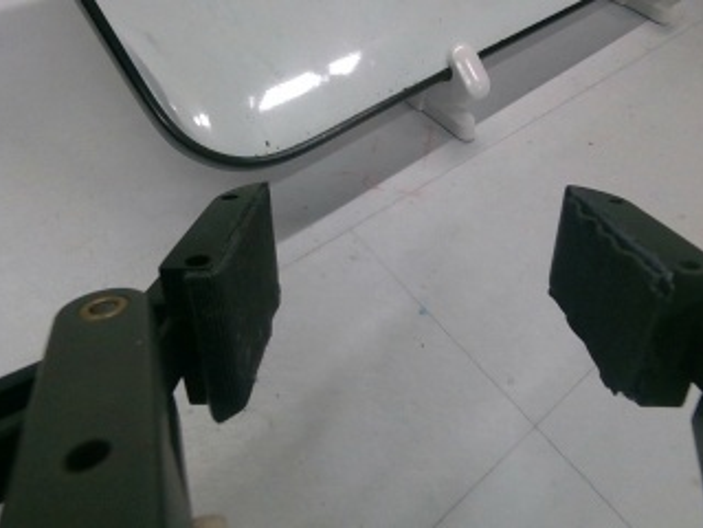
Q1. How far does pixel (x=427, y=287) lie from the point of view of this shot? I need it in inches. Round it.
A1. 7in.

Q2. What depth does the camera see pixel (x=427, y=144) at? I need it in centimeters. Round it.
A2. 21cm.

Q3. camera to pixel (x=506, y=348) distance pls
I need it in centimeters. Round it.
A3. 15cm.

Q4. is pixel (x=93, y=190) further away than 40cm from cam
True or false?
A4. False.

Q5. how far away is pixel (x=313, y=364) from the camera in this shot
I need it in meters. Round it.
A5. 0.15m.

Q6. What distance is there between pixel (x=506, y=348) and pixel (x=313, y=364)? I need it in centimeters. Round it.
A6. 6cm.

